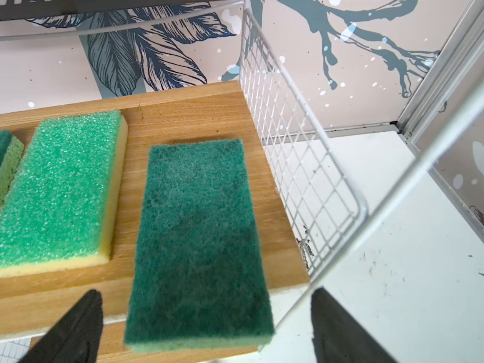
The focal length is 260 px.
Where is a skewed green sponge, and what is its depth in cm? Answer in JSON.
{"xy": [52, 228], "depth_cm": 15.5}
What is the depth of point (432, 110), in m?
0.539
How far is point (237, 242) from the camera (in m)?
0.141
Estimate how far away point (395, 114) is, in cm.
58.8
